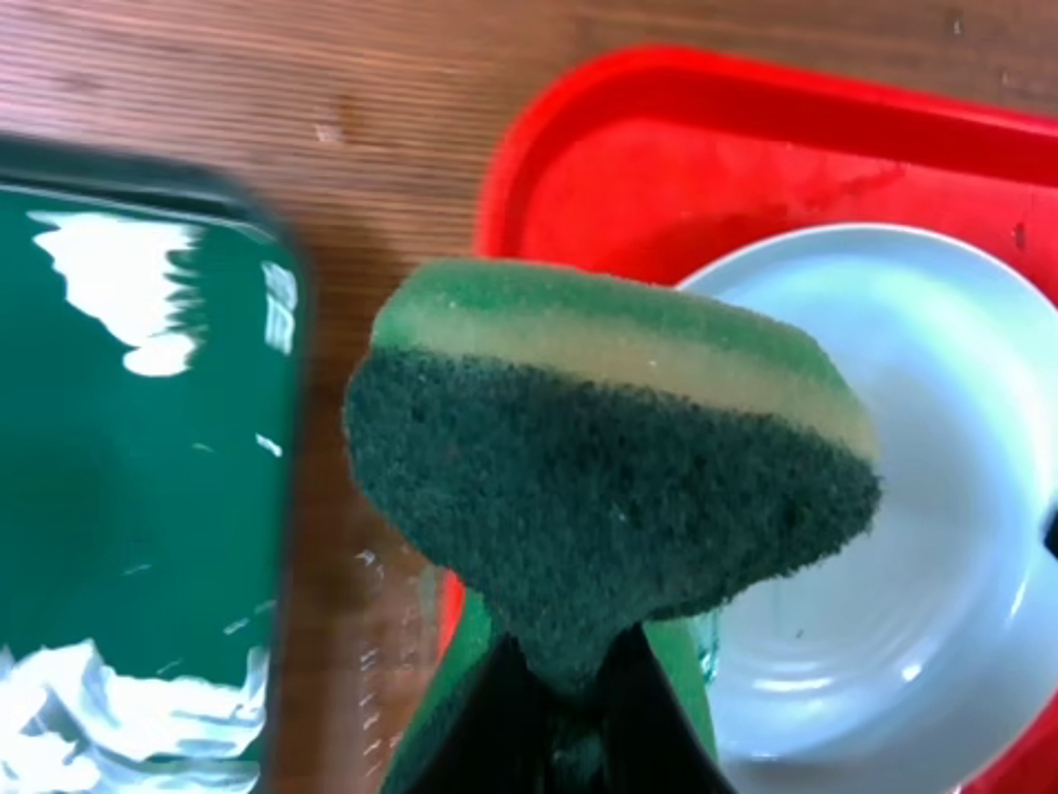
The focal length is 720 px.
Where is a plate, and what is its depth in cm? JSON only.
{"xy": [895, 653], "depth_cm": 23.3}
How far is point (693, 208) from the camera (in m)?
0.200
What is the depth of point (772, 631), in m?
0.223
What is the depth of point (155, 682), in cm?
19.2
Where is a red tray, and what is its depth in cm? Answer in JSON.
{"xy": [686, 153], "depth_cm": 19.7}
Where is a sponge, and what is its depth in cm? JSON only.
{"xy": [611, 437], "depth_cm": 6.9}
